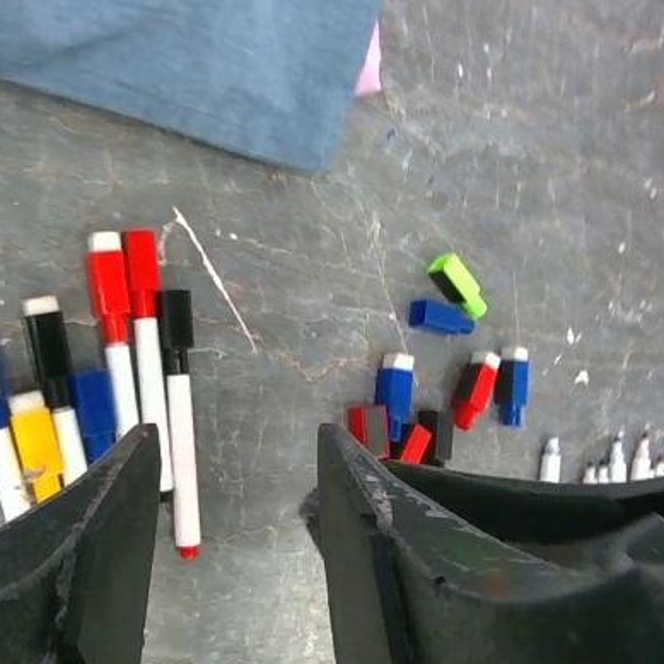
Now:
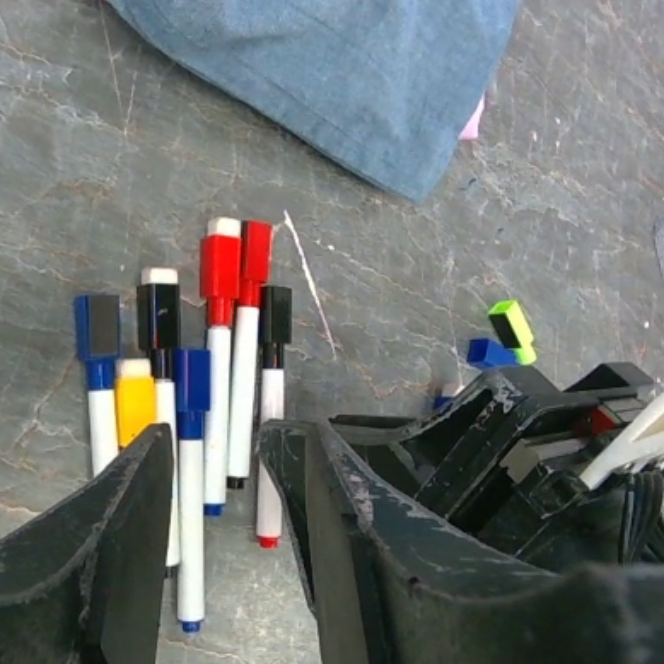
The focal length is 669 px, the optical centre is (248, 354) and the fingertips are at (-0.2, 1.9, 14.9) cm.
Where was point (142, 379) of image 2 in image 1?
[36, 412]
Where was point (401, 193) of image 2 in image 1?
[299, 166]
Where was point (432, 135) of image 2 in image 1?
[320, 100]
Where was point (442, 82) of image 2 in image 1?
[321, 41]
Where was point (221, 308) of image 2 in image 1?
[113, 324]
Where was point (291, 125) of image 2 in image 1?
[156, 121]
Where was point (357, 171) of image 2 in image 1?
[245, 153]
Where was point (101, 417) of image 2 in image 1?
out of view
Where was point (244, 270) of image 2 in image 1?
[132, 282]
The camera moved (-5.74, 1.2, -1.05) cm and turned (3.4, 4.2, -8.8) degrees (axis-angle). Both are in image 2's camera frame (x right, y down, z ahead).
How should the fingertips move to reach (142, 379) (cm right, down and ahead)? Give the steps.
In image 1: (36, 412)
Lens distortion: small
Without the rotation = (36, 412) rotated by (-3.4, -4.2, 8.8) degrees = (-30, 416)
Disparity in x = -30 - 142 = -172 px
Pixels from centre = -30 - 248 = -278 px
Depth = (focal length * move right - pixels from centre * move ahead) / disparity = (669 * (-5.74) - (-278) * (-1.05)) / (-172) = (-3840.06 - 291.9) / (-172) = -4131.96 / (-172) = 24.0 cm
Right of the camera = (x - centre x) * depth / focal length = (142 - 248) * 24.0 / 669 = -3.8 cm
Down from the camera = (y - centre y) * depth / focal length = (379 - 354) * 24.0 / 669 = 0.9 cm
Offset = (right, down, depth) - fingertips = (-3.8, 0.9, 24.0) - (-0.2, 1.9, 14.9) = (-3.6, -1.0, 9.1) cm
Between the fingers? no
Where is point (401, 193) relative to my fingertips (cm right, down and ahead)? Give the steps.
In image 1: (299, 166)
Lens distortion: small
Without the rotation = (299, 166) rotated by (-3.4, -4.2, 8.8) degrees = (274, 215)
Disparity in x = 274 - 401 = -127 px
Pixels from centre = 274 - 248 = 26 px
Depth = (focal length * move right - pixels from centre * move ahead) / disparity = (669 * (-5.74) - 26 * (-1.05)) / (-127) = (-3840.06 - (-27.3)) / (-127) = -3812.76 / (-127) = 30.0 cm
Right of the camera = (x - centre x) * depth / focal length = (401 - 248) * 30.0 / 669 = 6.9 cm
Down from the camera = (y - centre y) * depth / focal length = (193 - 354) * 30.0 / 669 = -7.2 cm
Offset = (right, down, depth) - fingertips = (6.9, -7.2, 30.0) - (-0.2, 1.9, 14.9) = (7.1, -9.1, 15.1) cm
Between the fingers? no
